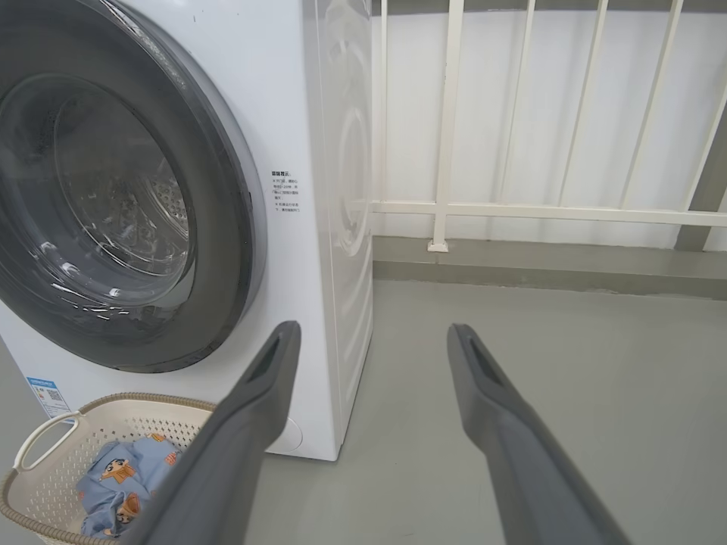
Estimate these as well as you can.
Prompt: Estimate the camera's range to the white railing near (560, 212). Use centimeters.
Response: 117.8 centimeters.

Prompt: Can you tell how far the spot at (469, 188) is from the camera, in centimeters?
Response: 123.8 centimeters.

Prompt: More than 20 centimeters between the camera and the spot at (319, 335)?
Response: Yes.

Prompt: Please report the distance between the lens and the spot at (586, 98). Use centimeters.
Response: 103.2 centimeters.

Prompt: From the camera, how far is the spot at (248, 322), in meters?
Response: 0.509 meters.

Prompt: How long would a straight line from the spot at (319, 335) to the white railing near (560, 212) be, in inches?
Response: 39.0 inches.

